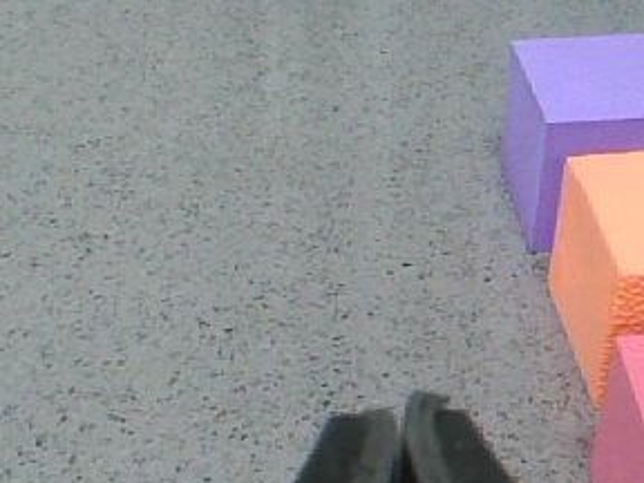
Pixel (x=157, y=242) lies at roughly 429 mm from the camera.
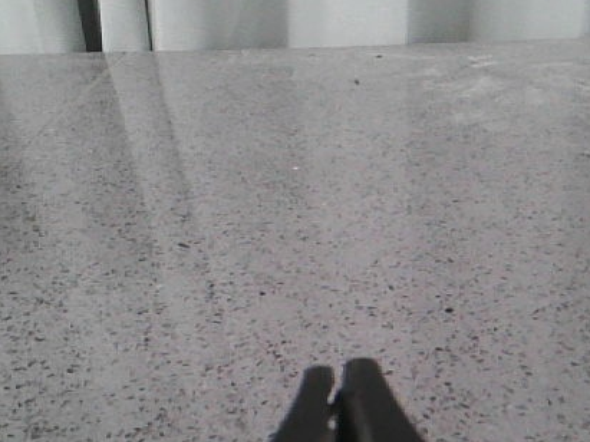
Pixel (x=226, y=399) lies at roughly 232 mm from the camera.
